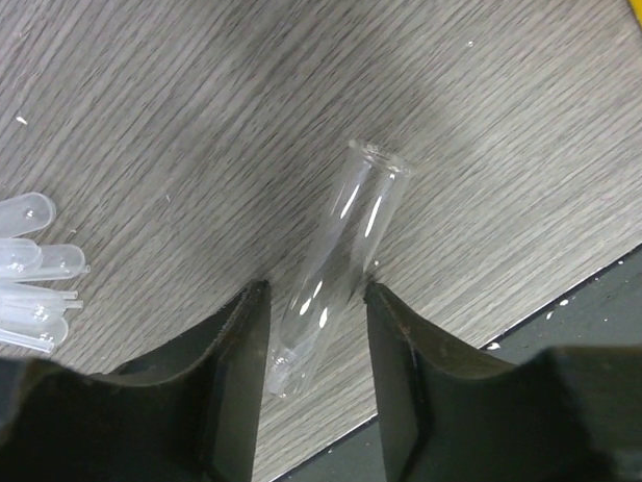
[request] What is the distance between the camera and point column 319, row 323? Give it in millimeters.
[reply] 155 mm.
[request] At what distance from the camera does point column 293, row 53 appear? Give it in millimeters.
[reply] 119 mm.
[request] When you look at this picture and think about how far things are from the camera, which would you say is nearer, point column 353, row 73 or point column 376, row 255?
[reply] Point column 353, row 73.
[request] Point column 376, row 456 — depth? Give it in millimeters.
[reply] 188 mm.
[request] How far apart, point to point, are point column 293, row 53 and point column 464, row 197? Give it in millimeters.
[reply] 71 mm.
